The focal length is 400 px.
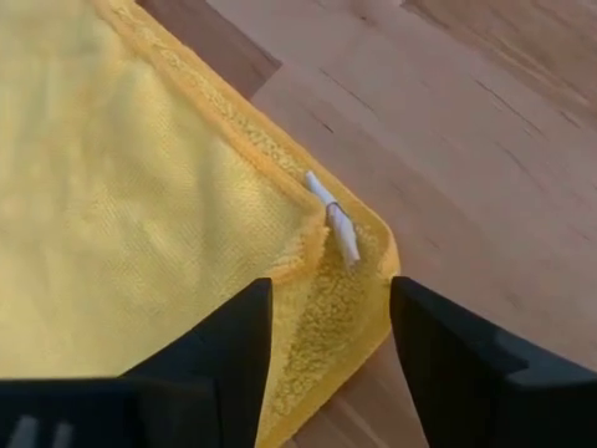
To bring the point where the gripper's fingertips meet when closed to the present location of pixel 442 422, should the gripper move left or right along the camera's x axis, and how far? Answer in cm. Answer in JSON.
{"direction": "right", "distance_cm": 1.8}

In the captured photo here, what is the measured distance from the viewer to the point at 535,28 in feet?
0.434

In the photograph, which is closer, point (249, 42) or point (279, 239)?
point (279, 239)

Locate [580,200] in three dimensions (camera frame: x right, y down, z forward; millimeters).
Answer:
(81, -7, 117)

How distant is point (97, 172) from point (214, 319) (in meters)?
0.119

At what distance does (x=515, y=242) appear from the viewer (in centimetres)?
11.9

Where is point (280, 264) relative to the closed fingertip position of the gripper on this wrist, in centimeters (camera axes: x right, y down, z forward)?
(-1.5, -0.6, 2.4)

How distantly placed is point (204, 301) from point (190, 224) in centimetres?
2.9

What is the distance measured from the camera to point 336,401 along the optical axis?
0.401 ft

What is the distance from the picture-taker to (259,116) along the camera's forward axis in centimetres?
15.3

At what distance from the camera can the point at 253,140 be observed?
0.150 m

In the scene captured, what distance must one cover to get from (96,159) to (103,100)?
0.028m

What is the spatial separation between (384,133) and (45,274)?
145 millimetres

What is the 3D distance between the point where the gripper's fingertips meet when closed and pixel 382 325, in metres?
0.024

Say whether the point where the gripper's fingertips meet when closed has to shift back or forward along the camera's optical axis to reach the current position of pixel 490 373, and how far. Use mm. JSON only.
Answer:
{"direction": "back", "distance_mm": 48}

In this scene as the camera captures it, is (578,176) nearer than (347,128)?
Yes

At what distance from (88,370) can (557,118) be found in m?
0.181

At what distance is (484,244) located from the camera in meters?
0.121

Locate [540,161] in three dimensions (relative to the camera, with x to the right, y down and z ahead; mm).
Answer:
(73, -19, 122)

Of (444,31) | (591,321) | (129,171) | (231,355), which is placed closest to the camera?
(231,355)

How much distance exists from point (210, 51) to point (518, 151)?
12.4 cm

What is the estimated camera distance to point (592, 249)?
4.45 inches

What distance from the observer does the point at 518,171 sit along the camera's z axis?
12.3 centimetres

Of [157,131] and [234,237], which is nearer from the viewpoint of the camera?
[234,237]

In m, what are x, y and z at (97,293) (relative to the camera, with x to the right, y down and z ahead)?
(-0.078, 0.027, 0.155)

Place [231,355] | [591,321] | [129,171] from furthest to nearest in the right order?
[129,171] → [591,321] → [231,355]

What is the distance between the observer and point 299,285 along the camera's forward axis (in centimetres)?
13.0
